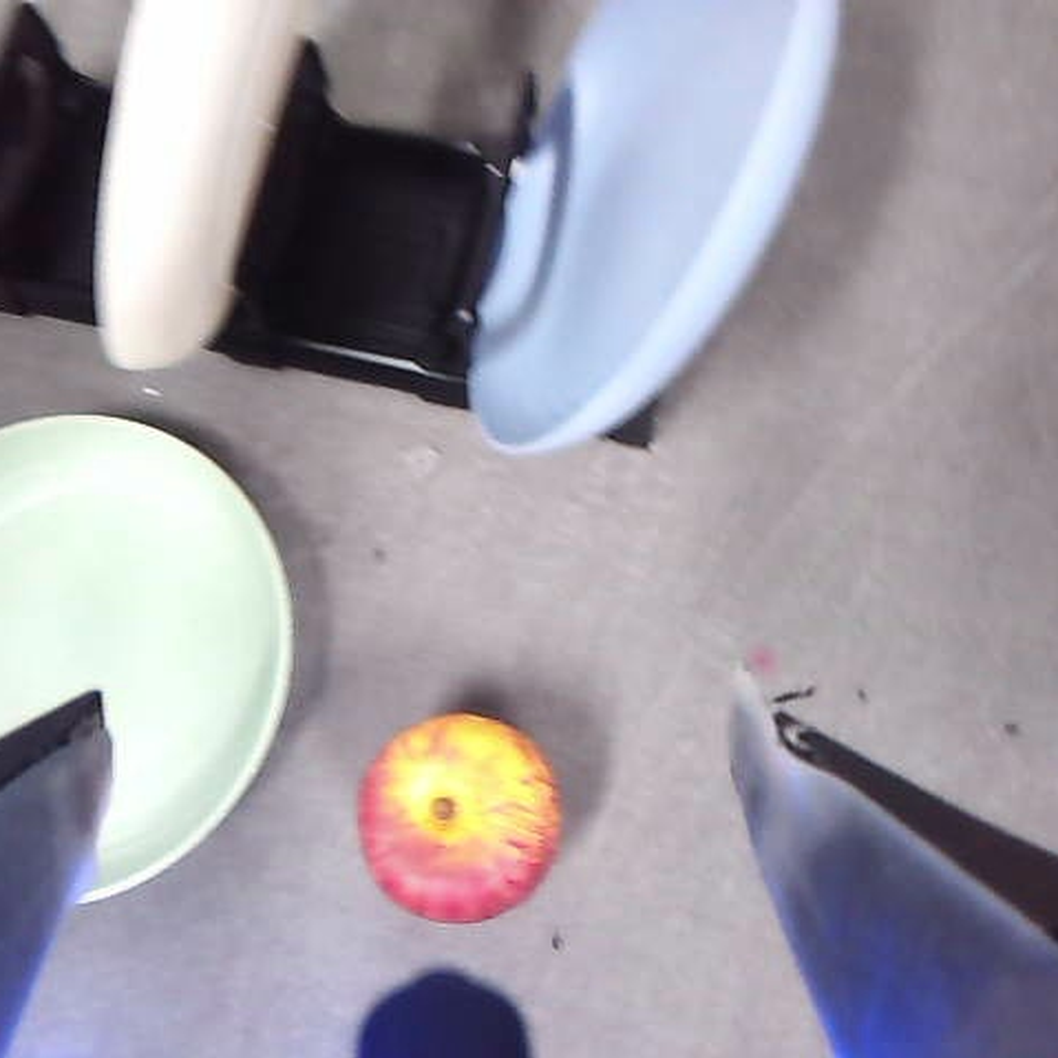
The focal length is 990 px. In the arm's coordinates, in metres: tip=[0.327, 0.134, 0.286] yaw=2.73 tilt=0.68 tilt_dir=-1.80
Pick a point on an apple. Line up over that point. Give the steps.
Apple: pixel (460, 813)
Spot straight below the gripper: (510, 784)
Gap right in the image ≈ -0.017 m
Gap up in the image ≈ -0.009 m
Image right, in the arm's axes = (cos(yaw), sin(yaw)) = (cos(2.73), sin(2.73)) = (-0.916, 0.400)
Image up, in the arm's axes = (-sin(yaw), cos(yaw)) = (-0.400, -0.916)
Move = gap right · image right + gap up · image up = -0.017 · (-0.916, 0.400) + (-0.009) · (-0.400, -0.916) = (0.019, 0.001) m
Goal = tip + move = (0.327, 0.134) + (0.019, 0.001) = (0.346, 0.135) m
Length of the move = √(0.019² + 0.001²) = 0.019 m
Already lined up (within 0.02 m)? 0.019 < 0.02, so yes
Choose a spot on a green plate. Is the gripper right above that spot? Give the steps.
Green plate: pixel (56, 619)
Spot straight below the gripper: (510, 784)
Gap right in the image ≈ -0.199 m
Gap up in the image ≈ 0.070 m
Image right, in the arm's axes = (cos(yaw), sin(yaw)) = (cos(2.73), sin(2.73)) = (-0.916, 0.400)
Image up, in the arm's axes = (-sin(yaw), cos(yaw)) = (-0.400, -0.916)
Move = gap right · image right + gap up · image up = -0.199 · (-0.916, 0.400) + 0.070 · (-0.400, -0.916) = (0.154, -0.144) m
Goal = tip + move = (0.327, 0.134) + (0.154, -0.144) = (0.481, -0.010) m
Length of the move = √(0.154² + (-0.144)²) = 0.211 m
Lined up (within 0.02 m)? 0.211 ≥ 0.02, so no
